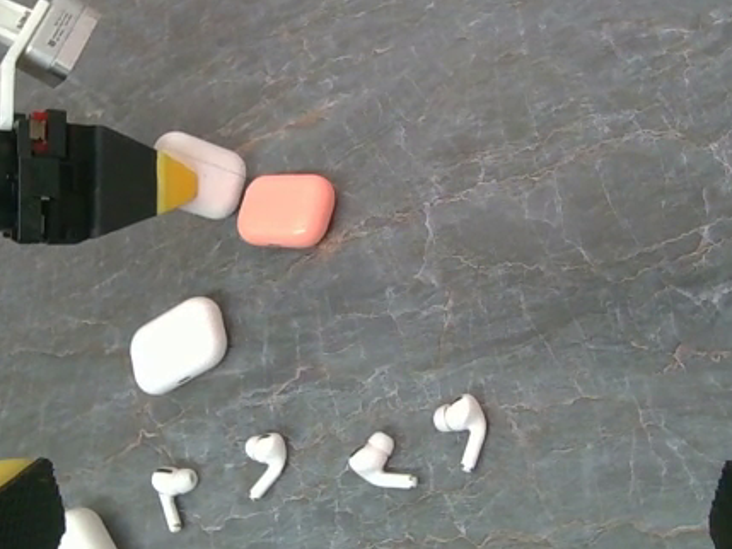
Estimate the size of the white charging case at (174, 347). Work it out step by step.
Actual span ≈ 6.0 cm
Endpoints: (133, 370), (223, 321)
Span in pixels = sqrt((223 - 133)^2 + (370 - 321)^2) = 102 px
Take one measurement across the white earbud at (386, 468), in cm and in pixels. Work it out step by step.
Actual span ≈ 2.7 cm
Endpoints: (364, 446), (406, 488)
Span in pixels = sqrt((406 - 364)^2 + (488 - 446)^2) = 59 px
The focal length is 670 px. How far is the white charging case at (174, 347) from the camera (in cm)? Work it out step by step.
Depth = focal length * actual span / span in pixels = 670 * 6.0 / 102 = 39.4 cm
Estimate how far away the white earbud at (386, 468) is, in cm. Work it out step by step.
Depth = focal length * actual span / span in pixels = 670 * 2.7 / 59 = 30.7 cm
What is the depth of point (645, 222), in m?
0.313
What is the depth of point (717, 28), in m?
0.342
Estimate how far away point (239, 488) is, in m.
0.341
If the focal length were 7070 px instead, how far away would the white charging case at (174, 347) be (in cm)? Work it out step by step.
Depth = focal length * actual span / span in pixels = 7070 * 6.0 / 102 = 415.9 cm
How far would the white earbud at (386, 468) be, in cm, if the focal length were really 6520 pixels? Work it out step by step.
Depth = focal length * actual span / span in pixels = 6520 * 2.7 / 59 = 298.4 cm
